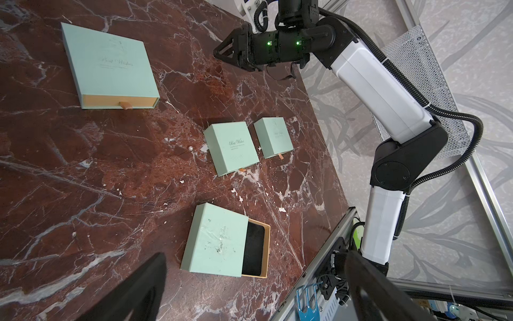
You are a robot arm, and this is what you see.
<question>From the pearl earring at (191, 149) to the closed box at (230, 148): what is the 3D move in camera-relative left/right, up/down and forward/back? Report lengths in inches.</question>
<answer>2.8 in right, then 0.1 in up, then 0.7 in forward</answer>
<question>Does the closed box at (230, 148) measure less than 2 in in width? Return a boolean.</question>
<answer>false</answer>
